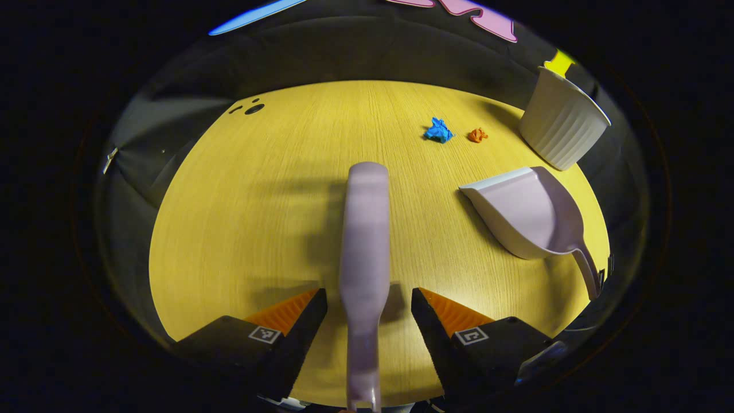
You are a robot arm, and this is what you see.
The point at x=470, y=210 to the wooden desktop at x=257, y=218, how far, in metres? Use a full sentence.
Measured in 3D, the distance from the point at x=470, y=210 to the wooden desktop at x=257, y=218 is 0.26 metres.
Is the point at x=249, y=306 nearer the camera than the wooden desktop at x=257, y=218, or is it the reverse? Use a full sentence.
Between the point at x=249, y=306 and the wooden desktop at x=257, y=218, the one more in the foreground is the point at x=249, y=306.
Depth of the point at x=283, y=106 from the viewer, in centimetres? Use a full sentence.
The point at x=283, y=106 sits 32 centimetres from the camera.
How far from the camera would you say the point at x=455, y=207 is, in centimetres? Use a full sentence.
The depth of the point at x=455, y=207 is 20 centimetres.
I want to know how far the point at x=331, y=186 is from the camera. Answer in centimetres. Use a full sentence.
Looking through the camera, the point at x=331, y=186 is about 21 centimetres away.
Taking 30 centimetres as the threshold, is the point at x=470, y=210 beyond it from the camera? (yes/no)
no
